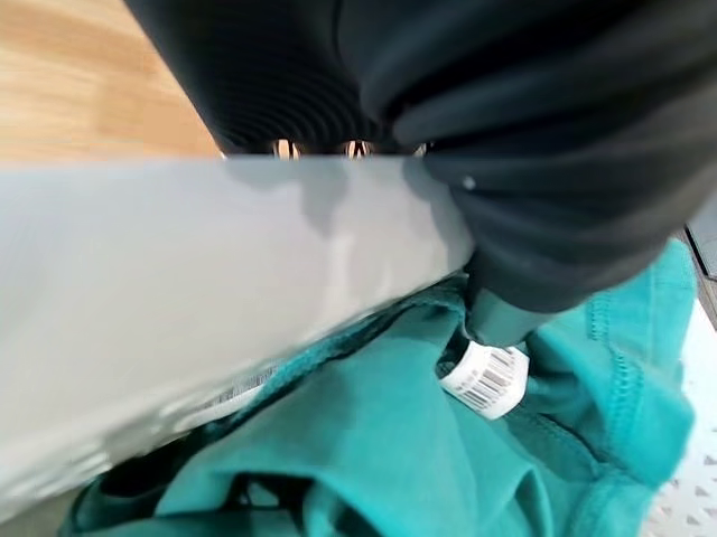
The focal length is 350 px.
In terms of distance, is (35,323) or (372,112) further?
(372,112)

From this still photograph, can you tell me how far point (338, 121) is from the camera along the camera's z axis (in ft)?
0.234

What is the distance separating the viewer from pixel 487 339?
0.322ft

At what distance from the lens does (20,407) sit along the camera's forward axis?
0.043 meters

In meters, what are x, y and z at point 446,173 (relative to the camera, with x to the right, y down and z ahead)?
(0.015, -0.022, 0.067)

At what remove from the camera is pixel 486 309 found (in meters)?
0.091

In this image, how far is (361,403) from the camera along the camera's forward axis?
0.074 meters

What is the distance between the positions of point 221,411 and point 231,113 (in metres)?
0.062

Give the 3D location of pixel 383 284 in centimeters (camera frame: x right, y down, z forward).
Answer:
(0.4, -0.1, 7.3)

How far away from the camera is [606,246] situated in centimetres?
6.0

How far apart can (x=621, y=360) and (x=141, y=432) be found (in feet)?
0.447

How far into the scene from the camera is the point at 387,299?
0.247ft

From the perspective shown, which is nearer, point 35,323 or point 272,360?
point 35,323

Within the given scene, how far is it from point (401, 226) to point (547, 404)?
88 mm

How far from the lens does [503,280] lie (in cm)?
8.0

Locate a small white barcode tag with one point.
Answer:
(485, 377)

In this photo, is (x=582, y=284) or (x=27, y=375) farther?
(x=582, y=284)

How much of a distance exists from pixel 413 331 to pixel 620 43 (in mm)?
67
